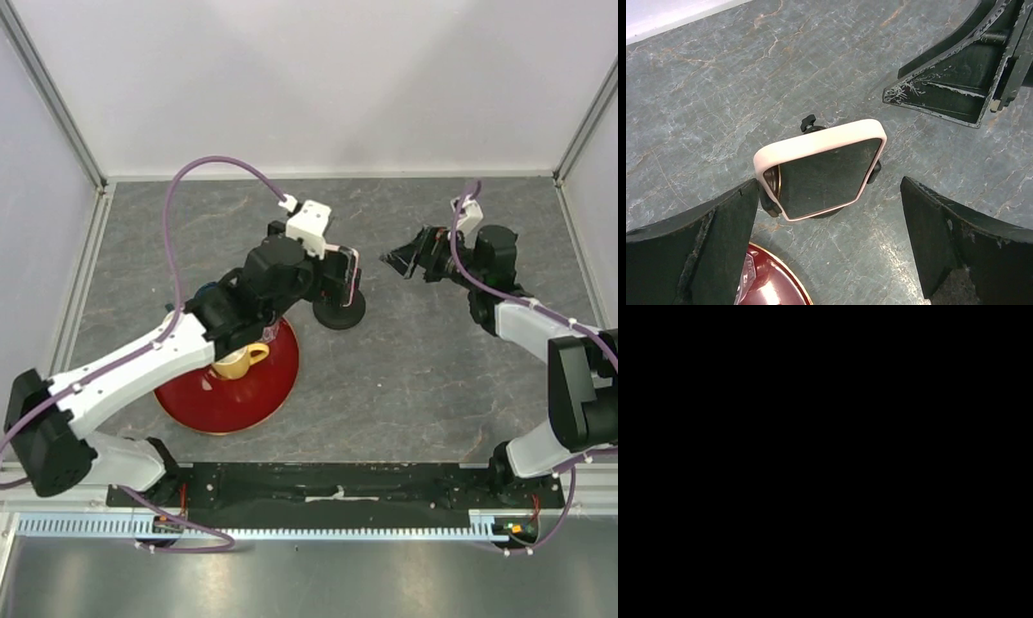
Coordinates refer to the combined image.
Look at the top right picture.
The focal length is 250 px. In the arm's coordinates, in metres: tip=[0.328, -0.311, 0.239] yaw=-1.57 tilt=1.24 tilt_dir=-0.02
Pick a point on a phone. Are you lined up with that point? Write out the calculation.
Phone: pixel (820, 167)
Going straight down, the gripper lands at: (828, 202)
Offset right in the picture ≈ -0.006 m
Offset up in the picture ≈ 0.008 m
Picture right, in the arm's axes = (cos(yaw), sin(yaw)) = (cos(-1.57), sin(-1.57)) = (0.001, -1.000)
Picture up, in the arm's axes = (-sin(yaw), cos(yaw)) = (1.000, 0.001)
Move = offset right · picture right + offset up · picture up = -0.006 · (0.001, -1.000) + 0.008 · (1.000, 0.001) = (0.008, 0.006) m
Target = tip + move = (0.328, -0.311) + (0.008, 0.006) = (0.336, -0.305) m
Length of the move = √(0.008² + 0.006²) = 0.010 m
Lined up (within 0.02 m)? 0.010 < 0.02, so yes
